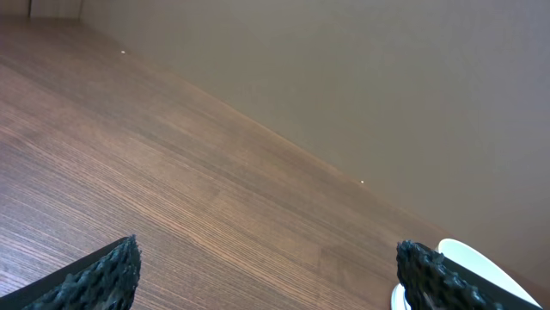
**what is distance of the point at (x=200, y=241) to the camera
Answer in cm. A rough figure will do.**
30 cm

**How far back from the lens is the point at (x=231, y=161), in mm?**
449 mm

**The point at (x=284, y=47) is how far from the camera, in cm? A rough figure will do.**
55 cm

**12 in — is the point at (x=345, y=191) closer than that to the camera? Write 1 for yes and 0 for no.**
0

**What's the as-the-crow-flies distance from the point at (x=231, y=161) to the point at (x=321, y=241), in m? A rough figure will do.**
0.18 m

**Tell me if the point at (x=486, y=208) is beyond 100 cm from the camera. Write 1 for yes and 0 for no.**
0

